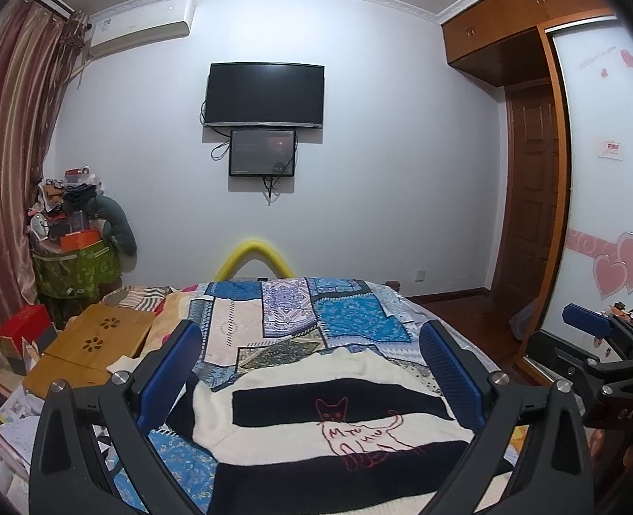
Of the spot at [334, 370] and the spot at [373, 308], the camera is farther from the spot at [373, 308].
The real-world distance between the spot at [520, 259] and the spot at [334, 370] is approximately 218cm.
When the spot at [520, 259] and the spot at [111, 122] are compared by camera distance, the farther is the spot at [520, 259].
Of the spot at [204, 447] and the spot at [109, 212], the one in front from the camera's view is the spot at [204, 447].
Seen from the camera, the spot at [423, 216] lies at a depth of 188cm.
